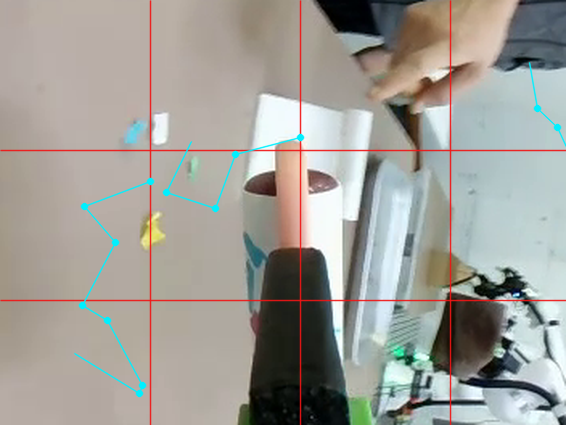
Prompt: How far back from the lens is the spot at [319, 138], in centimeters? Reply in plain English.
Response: Roughly 56 cm from the viewpoint.

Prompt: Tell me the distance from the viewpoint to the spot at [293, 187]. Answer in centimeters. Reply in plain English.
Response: Roughly 18 cm.

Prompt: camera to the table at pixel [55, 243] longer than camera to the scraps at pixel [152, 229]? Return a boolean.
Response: False

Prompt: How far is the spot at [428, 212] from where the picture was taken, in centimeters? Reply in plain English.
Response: It's about 243 cm away.

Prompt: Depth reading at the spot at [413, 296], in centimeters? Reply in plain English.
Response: The camera is 244 cm from the spot at [413, 296].

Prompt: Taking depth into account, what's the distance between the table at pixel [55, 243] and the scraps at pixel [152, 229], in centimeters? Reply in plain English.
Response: My estimate is 10 cm.

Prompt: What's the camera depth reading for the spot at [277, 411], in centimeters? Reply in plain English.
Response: Around 11 cm.

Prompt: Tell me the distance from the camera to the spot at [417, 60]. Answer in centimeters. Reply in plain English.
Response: 48 cm.

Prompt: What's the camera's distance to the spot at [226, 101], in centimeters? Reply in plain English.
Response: I'd say 49 cm.

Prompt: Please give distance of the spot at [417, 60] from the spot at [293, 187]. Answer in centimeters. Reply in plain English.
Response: Estimated: 34 cm.

